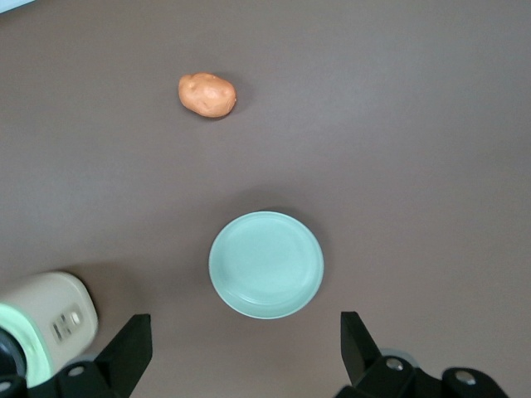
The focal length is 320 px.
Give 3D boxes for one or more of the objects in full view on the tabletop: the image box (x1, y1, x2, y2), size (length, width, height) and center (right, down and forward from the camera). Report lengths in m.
1. light blue object: [209, 211, 324, 319], [0.196, 0.193, 0.021], [0.002, 0.120, 0.575] m

